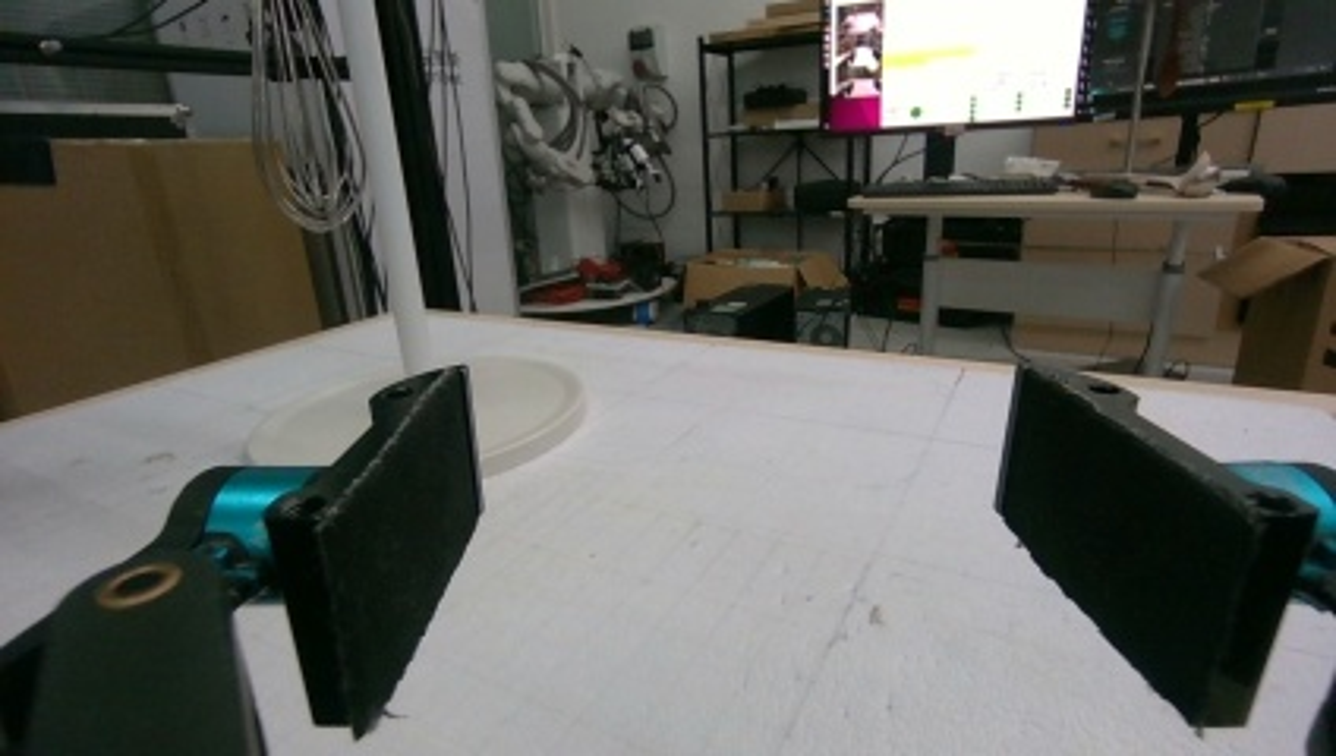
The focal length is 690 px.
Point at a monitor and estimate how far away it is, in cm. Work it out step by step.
Position in the image: (940, 64)
Opposite edges: (827, 66), (1082, 66)
Apparent size = 1082 - 827 = 255 px
Actual size ≈ 61.6 cm
Depth = focal length × actual size / apparent size = 690 × 61.6 / 255 = 166.7 cm
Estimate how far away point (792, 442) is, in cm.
38.7
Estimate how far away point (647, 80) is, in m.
3.355
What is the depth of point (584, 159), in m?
3.062
